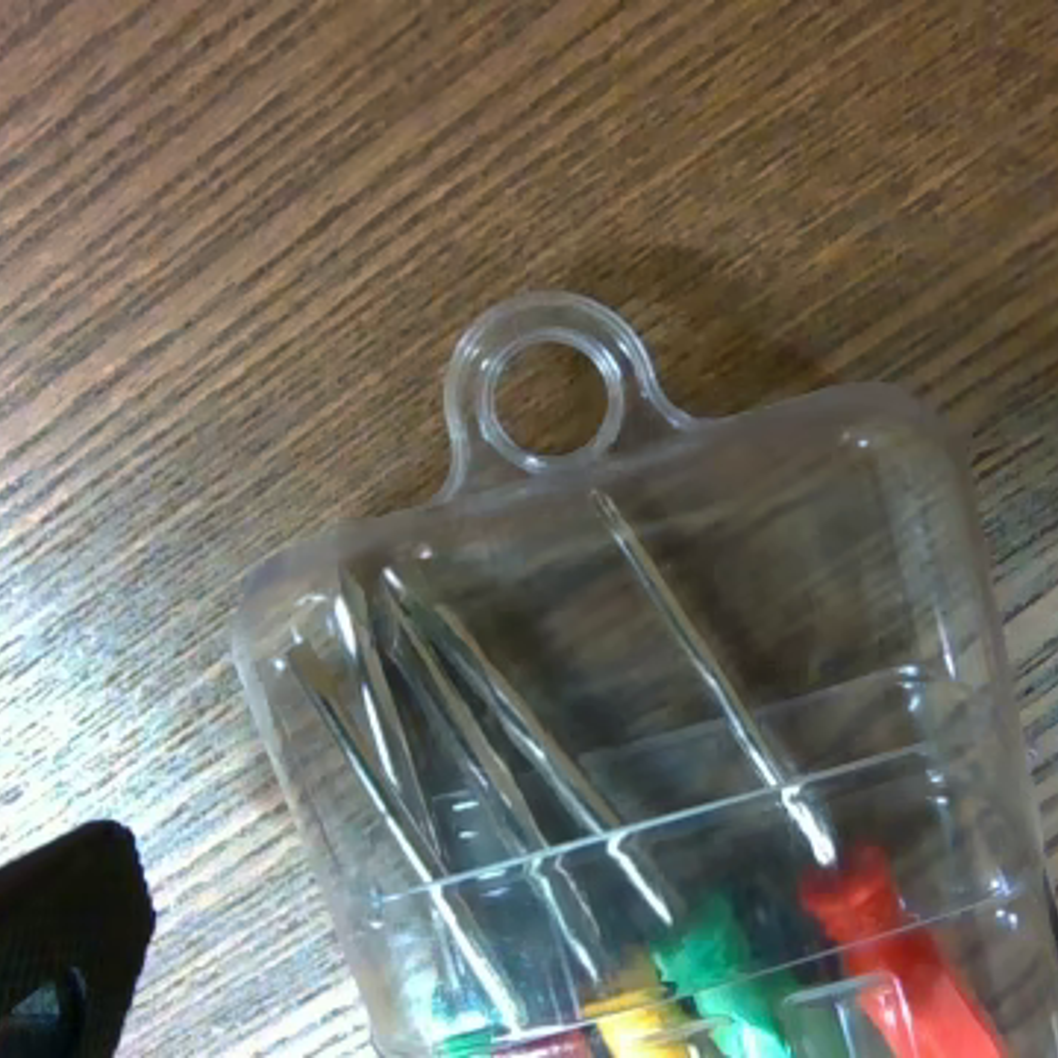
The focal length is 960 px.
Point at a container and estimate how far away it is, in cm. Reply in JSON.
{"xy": [630, 695], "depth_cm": 10.9}
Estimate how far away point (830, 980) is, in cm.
10.9
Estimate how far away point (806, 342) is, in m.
0.104
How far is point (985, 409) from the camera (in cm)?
10.5
